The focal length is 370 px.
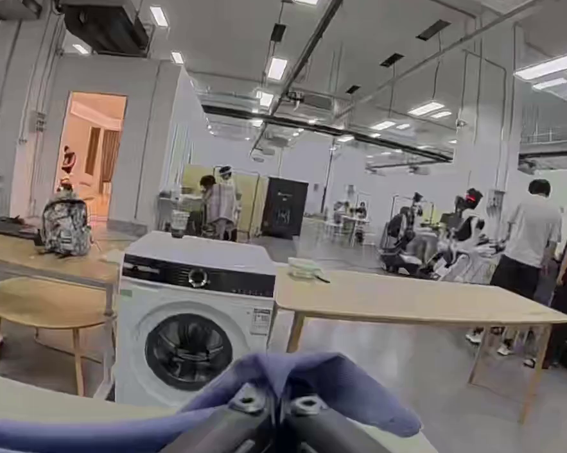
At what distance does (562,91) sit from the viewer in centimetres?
650.8

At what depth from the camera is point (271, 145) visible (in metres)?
8.242

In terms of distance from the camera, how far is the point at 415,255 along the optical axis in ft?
21.415

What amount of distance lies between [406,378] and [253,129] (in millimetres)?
6924

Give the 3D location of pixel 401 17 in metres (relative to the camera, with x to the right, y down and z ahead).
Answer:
(2.500, -4.369, 6.606)

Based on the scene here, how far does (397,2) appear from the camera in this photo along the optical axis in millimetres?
6033

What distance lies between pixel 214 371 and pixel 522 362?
2980 millimetres

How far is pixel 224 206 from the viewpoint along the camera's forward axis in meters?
5.694

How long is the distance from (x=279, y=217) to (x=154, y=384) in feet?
21.792

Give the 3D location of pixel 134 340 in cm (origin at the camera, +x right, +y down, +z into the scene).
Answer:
(-58.0, 44.7, 130.6)

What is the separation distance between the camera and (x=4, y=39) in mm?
4461

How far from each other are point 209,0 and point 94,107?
11.257ft

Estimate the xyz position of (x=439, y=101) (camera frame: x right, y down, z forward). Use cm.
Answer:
(331.7, -263.5, 701.4)

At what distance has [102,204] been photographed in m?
6.308

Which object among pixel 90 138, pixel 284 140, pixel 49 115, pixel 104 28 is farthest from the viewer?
pixel 284 140

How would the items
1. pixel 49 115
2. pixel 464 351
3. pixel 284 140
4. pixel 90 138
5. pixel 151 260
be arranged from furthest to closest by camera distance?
pixel 284 140, pixel 90 138, pixel 49 115, pixel 464 351, pixel 151 260

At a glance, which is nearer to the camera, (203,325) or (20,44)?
(203,325)

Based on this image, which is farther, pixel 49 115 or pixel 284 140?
pixel 284 140

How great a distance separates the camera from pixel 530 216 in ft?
9.477

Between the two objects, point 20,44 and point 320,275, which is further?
point 20,44

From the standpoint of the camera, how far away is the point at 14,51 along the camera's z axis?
456.0cm

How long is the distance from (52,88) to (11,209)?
7.532 feet

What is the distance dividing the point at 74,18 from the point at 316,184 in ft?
19.484
